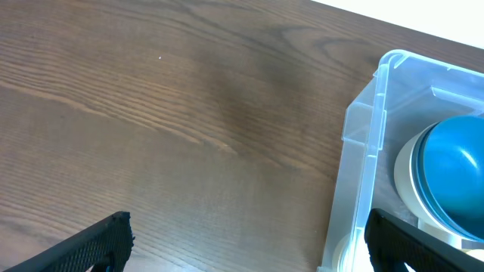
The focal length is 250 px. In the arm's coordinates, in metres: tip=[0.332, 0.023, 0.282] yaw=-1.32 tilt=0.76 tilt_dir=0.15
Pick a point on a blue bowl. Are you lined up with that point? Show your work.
Blue bowl: at (449, 147)
Spot straight below the gripper: (224, 214)
Error right in the image ~ 0.345 m
Error up in the image ~ 0.102 m
Image right, in the arm's axes = (cos(yaw), sin(yaw)) = (cos(-1.32), sin(-1.32)) = (0.248, -0.969)
Image up, in the arm's axes = (-sin(yaw), cos(yaw)) = (0.969, 0.248)
Move = error right * image right + error up * image up = 0.345 * (0.248, -0.969) + 0.102 * (0.969, 0.248) = (0.184, -0.309) m
Target = tip + move = (0.332, 0.023) + (0.184, -0.309) = (0.516, -0.286) m
Distance to move = sqrt(0.184**2 + (-0.309)**2) = 0.360 m
Lined up (within 0.02 m)? 0.360 >= 0.02, so no
